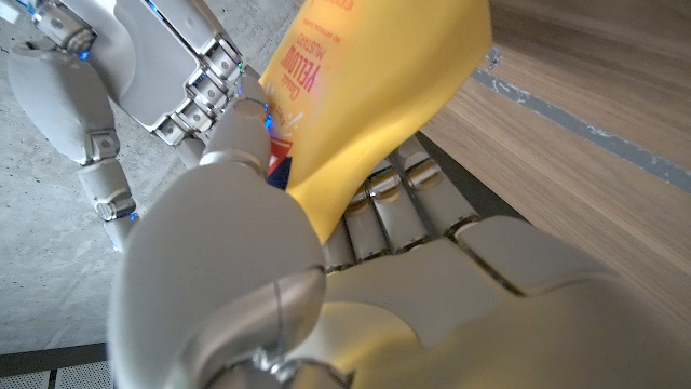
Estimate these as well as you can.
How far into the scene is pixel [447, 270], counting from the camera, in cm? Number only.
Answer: 6.5
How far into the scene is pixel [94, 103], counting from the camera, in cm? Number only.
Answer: 15.1
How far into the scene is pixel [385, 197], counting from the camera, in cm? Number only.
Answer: 10.2
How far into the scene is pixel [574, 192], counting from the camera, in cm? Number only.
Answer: 24.2
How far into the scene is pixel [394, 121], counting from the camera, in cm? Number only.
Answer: 8.8
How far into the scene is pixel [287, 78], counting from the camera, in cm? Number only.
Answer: 10.3
